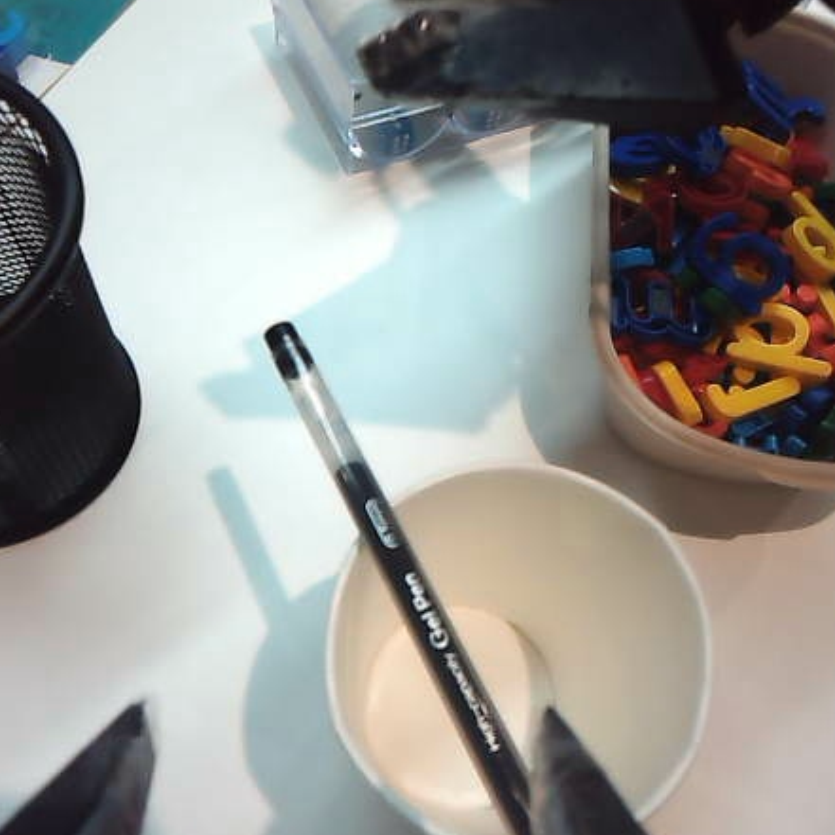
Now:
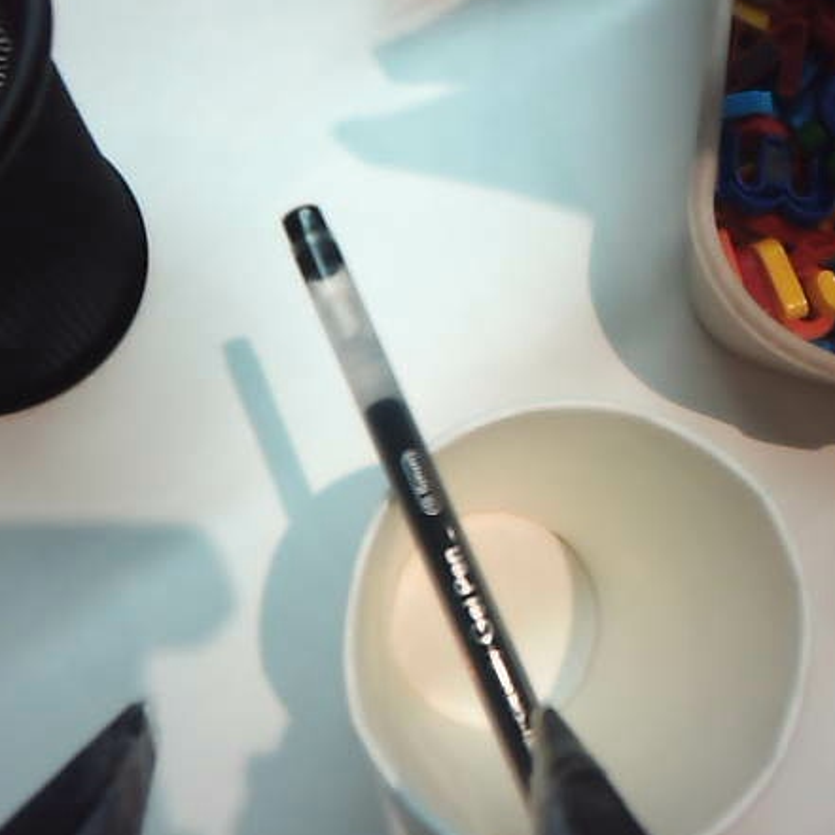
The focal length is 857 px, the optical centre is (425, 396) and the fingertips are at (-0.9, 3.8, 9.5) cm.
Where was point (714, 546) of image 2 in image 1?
[633, 585]
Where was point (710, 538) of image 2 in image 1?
[629, 580]
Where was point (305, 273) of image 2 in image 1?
[284, 373]
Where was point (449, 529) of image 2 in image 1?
[407, 560]
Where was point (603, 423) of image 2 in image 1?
[533, 483]
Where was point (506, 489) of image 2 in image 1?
[461, 573]
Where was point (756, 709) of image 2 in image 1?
[676, 710]
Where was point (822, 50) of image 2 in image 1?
[687, 215]
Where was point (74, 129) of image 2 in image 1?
[91, 299]
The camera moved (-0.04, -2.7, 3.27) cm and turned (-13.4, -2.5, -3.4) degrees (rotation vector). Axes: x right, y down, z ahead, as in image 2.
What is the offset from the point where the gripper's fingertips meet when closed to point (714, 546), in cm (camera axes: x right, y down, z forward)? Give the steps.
Same point in image 1: (633, 585)
Lens distortion: small
Without the rotation = (633, 585) rotated by (13.4, 2.5, 3.4) degrees = (662, 395)
Parallax in y = 395 - 546 = -151 px
Pixels from centre = 395 - 396 = -1 px
Depth = (focal length * move down - pixels from centre * move ahead) / parallax = (857 * (-2.7) - (-1) * 3.27) / (-151) = (-2313.9 - (-3.27)) / (-151) = -2310.63 / (-151) = 15.3 cm
Right of the camera = (x - centre x) * depth / focal length = (714 - 425) * 15.3 / 857 = 5.2 cm
Down from the camera = (y - centre y) * depth / focal length = (546 - 396) * 15.3 / 857 = 2.7 cm
From the fingertips = (right, down, depth) - fingertips = (5.2, 2.7, 15.3) - (-0.9, 3.8, 9.5) = (6.1, -1.1, 5.8) cm
Would closing now pinch that exact spot? no
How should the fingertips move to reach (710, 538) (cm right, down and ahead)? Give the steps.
Same point in image 1: (629, 580)
Lens distortion: small
Without the rotation = (629, 580) rotated by (13.4, 2.5, 3.4) degrees = (658, 390)
Parallax in y = 390 - 538 = -148 px
Pixels from centre = 390 - 396 = -6 px
Depth = (focal length * move down - pixels from centre * move ahead) / parallax = (857 * (-2.7) - (-6) * 3.27) / (-148) = (-2313.9 - (-19.62)) / (-148) = -2294.28 / (-148) = 15.5 cm
Right of the camera = (x - centre x) * depth / focal length = (710 - 425) * 15.5 / 857 = 5.2 cm
Down from the camera = (y - centre y) * depth / focal length = (538 - 396) * 15.5 / 857 = 2.6 cm
From the fingertips = (right, down, depth) - fingertips = (5.2, 2.6, 15.5) - (-0.9, 3.8, 9.5) = (6.1, -1.2, 6.0) cm
Would closing now pinch that exact spot? no
